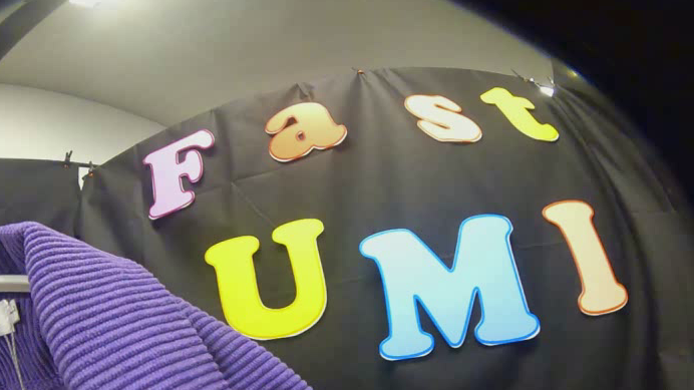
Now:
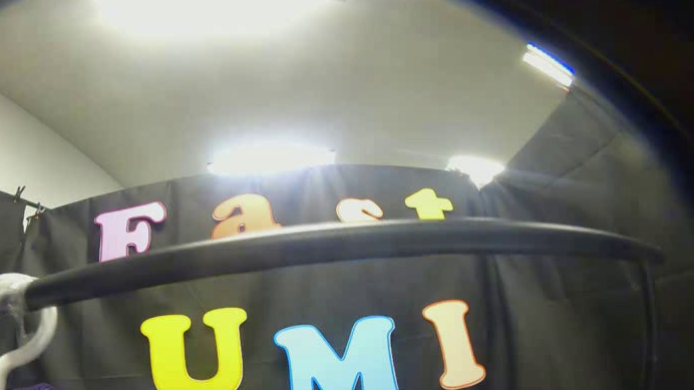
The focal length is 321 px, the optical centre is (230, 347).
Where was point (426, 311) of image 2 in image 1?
[547, 211]
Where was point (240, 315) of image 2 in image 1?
[315, 226]
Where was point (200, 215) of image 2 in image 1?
[251, 132]
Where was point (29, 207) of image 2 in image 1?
[82, 168]
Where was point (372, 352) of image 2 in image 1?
[489, 260]
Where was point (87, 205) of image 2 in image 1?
[135, 150]
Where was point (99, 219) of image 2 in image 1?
[148, 159]
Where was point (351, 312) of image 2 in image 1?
[454, 211]
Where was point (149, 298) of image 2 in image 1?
[211, 223]
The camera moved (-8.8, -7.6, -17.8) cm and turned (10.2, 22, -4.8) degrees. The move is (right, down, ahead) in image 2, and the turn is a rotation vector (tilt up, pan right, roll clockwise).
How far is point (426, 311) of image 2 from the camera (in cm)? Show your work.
Same point in image 1: (547, 211)
Lens distortion: too large to triangulate
Depth by eye ≈ 84.9 cm
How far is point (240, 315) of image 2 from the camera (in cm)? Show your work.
Same point in image 1: (315, 226)
Lens distortion: too large to triangulate
Depth by eye ≈ 96.6 cm
